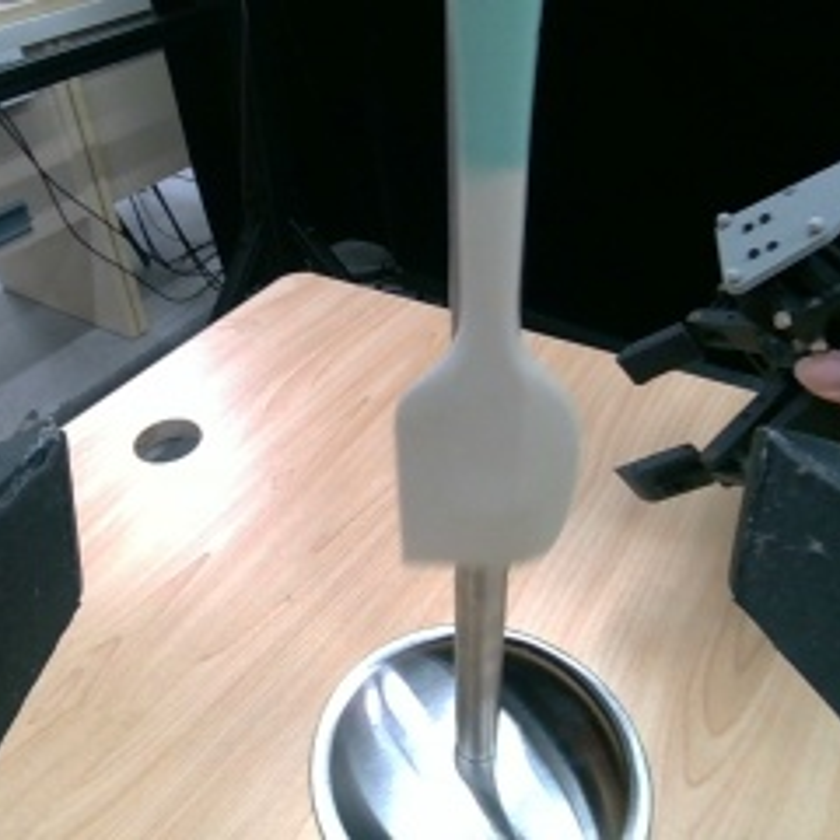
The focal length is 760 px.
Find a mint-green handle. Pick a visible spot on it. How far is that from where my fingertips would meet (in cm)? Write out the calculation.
Where the fingertips would meet: pixel (387, 470), depth ≈ 11.4 cm
Mint-green handle: pixel (495, 82), depth ≈ 11.7 cm
Forward = object depth - fingertip depth = 11.7 - 11.4 = 0.3 cm
Right of the fingertips ≈ 1.7 cm
Down from the fingertips ≈ -6.0 cm
Distance = √(forward² + right² + down²) = √(0.3² + 1.7² + (-6.0)²) = 6.2 cm
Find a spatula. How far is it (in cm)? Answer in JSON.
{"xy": [484, 421], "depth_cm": 15.9}
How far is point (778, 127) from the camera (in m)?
1.15
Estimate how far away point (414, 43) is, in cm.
144.1
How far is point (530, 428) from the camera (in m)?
0.16
